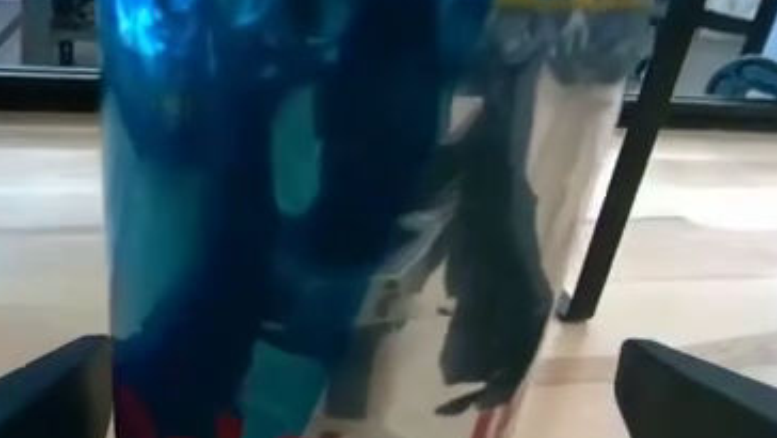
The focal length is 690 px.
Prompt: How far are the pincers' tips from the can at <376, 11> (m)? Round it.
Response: 0.07m

